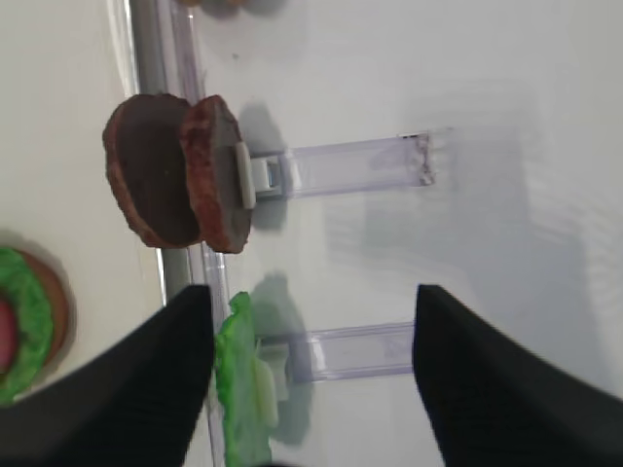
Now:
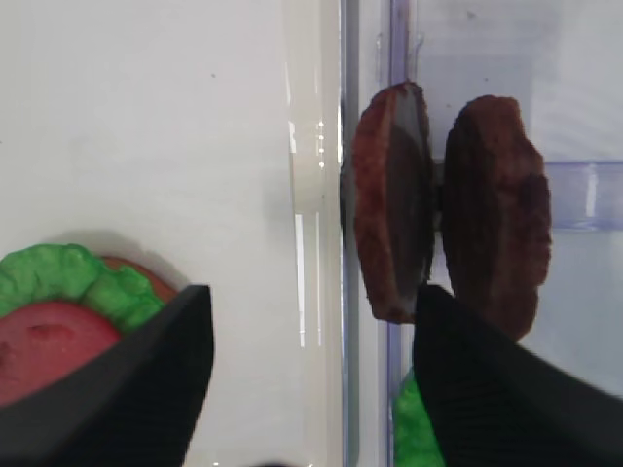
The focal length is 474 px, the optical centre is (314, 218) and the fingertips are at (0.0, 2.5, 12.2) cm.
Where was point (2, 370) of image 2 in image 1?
out of view
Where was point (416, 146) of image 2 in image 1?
[172, 129]
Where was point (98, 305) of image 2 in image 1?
out of view
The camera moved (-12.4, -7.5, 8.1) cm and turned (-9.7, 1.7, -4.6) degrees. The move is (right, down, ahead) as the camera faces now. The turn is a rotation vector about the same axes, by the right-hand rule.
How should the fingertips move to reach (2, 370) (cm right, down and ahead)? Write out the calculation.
Same point in image 1: out of view, so can't triangulate
Depth by eye ≈ 23.2 cm
Right of the camera ≈ -15.1 cm
Down from the camera ≈ 7.4 cm
Offset = (right, down, depth) − fingertips = (-15.1, 7.4, 23.2) − (0.0, 2.5, 12.2) = (-15.1, 4.9, 11.0) cm
Is that point where the fingertips would close? no
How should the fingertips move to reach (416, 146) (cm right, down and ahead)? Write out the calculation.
Same point in image 1: (172, 129)
Lens distortion: small
Without the rotation = (172, 129) rotated by (9.7, -1.7, 4.6) degrees = (160, 28)
Shift in x = 160 − 416 = -256 px
Pixels from centre = 160 − 314 = -154 px
Depth = (focal length × move right − pixels from centre × move ahead) / shift = (474 × (-12.4) − (-154) × 8.1) / (-256) = (-5877.6 − (-1247.4)) / (-256) = -4630.2 / (-256) = 18.1 cm
Right of the camera = (x − centre x) × depth / focal length = (416 − 314) × 18.1 / 474 = 3.9 cm
Down from the camera = (y − centre y) × depth / focal length = (146 − 218) × 18.1 / 474 = -2.7 cm
Offset = (right, down, depth) − fingertips = (3.9, -2.7, 18.1) − (0.0, 2.5, 12.2) = (3.9, -5.2, 5.9) cm
Is that point where the fingertips would close? no
